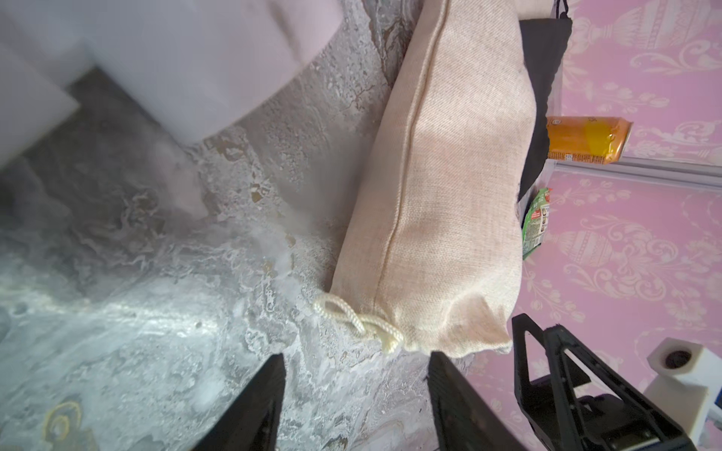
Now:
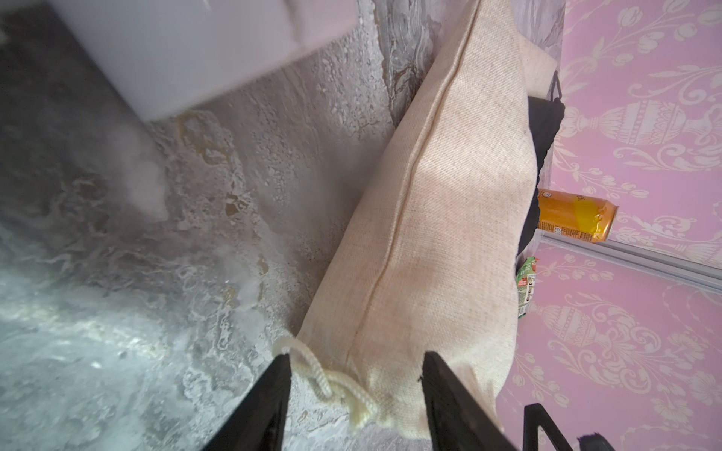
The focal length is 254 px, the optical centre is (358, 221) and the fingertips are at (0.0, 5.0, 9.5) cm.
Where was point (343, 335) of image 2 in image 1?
[368, 286]
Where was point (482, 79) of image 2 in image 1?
[471, 25]
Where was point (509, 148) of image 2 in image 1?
[504, 90]
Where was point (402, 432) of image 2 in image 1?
[426, 352]
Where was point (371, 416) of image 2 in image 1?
[399, 343]
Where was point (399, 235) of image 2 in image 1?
[405, 194]
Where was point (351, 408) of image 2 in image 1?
[382, 340]
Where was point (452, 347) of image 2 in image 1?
[461, 283]
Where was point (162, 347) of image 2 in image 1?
[225, 315]
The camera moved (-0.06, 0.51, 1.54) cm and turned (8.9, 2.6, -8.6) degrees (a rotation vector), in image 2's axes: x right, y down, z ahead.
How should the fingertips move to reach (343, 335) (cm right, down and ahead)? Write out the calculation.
Match in image 1: (368, 286)
Lens distortion: small
Corrected for the turn = (368, 286) rotated by (-8.9, -2.6, 8.6) degrees = (343, 330)
Parallax in y = 330 - 335 = -5 px, too small to triangulate
Depth by eye ~ 11.4 cm
Right of the camera ~ -0.6 cm
Down from the camera ~ 4.8 cm
Offset = (right, down, depth) - fingertips = (-0.6, 4.8, 11.4) - (0.0, 5.0, 9.5) = (-0.6, -0.2, 1.9) cm
Between the fingers? no
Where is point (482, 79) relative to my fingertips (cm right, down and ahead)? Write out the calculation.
Match in image 1: (471, 25)
Lens distortion: small
Corrected for the turn = (471, 25) rotated by (-8.9, -2.6, 8.6) degrees = (470, 100)
Parallax in y = 100 - 79 = 21 px
Pixels from centre = 100 - 221 = -121 px
Depth = (focal length * move down - pixels from centre * move ahead) / parallax = (254 * 0.51 - (-121) * 1.54) / 21 = (129.54 - (-186.34)) / 21 = 315.88 / 21 = 15.0 cm
Right of the camera ~ 7.4 cm
Down from the camera ~ -7.9 cm
Offset = (right, down, depth) - fingertips = (7.4, -7.9, 15.0) - (0.0, 5.0, 9.5) = (7.4, -12.9, 5.5) cm
Between the fingers? no
